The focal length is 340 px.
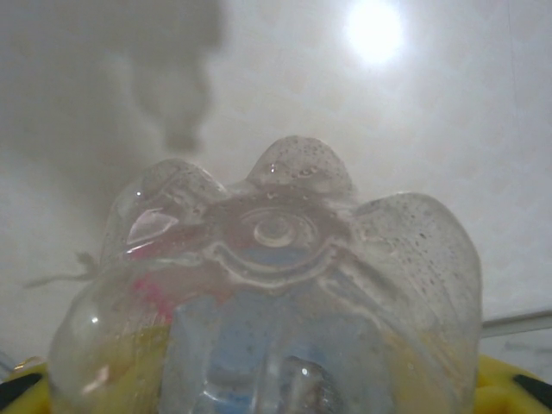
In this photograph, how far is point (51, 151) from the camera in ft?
1.42

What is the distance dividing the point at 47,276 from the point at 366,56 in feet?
1.97

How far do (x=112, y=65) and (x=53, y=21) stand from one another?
0.216 ft

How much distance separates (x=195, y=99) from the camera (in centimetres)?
38.2

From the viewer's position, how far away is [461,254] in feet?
1.56

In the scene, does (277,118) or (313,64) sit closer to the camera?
(313,64)

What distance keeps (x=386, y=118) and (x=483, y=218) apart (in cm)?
20.0

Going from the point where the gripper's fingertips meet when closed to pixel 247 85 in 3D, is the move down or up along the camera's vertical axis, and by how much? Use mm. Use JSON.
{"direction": "up", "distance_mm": 171}

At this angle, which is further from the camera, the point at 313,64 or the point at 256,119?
the point at 256,119

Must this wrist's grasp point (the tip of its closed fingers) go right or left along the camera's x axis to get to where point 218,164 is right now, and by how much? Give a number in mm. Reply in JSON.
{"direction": "left", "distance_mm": 73}

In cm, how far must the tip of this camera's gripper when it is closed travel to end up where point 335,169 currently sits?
34.7

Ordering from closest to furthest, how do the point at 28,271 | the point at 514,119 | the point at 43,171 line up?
the point at 514,119, the point at 43,171, the point at 28,271

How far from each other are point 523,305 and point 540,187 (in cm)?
22.6

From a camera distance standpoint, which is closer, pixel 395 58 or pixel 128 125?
pixel 395 58

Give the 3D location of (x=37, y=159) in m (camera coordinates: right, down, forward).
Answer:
(-0.313, -0.066, 0.441)

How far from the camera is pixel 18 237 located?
527 mm

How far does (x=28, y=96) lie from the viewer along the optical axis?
39.1cm

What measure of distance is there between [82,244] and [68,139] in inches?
7.16

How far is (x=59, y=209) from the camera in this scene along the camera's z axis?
0.49 metres

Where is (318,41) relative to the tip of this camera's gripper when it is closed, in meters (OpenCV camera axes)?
(0.043, -0.206, 0.248)

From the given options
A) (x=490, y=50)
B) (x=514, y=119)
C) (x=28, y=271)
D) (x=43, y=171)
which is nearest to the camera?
(x=490, y=50)

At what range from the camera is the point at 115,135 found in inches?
16.27

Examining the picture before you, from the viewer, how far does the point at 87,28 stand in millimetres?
346

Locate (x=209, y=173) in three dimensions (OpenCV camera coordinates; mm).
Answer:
(-86, -46, 437)

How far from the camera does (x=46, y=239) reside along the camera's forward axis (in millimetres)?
524

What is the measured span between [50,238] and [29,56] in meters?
0.28

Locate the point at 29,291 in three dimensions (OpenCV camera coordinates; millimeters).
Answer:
(-442, 148, 604)
